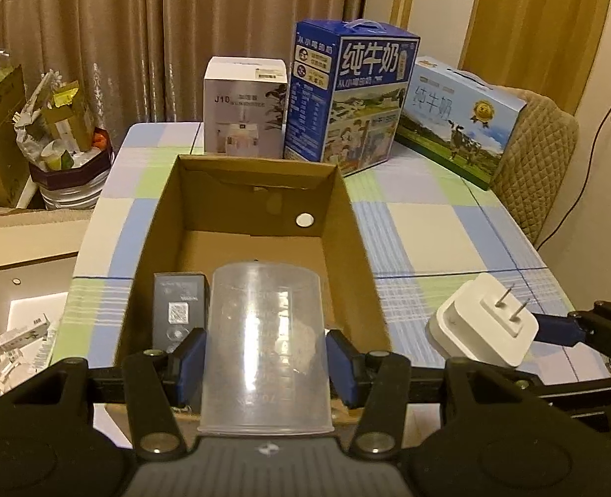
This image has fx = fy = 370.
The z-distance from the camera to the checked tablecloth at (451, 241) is 607 mm.
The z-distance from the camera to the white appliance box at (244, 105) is 560 mm.
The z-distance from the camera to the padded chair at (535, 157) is 918 mm.
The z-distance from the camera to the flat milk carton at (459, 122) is 715 mm.
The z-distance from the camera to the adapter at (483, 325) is 184 mm.
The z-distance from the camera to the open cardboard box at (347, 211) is 419 mm.
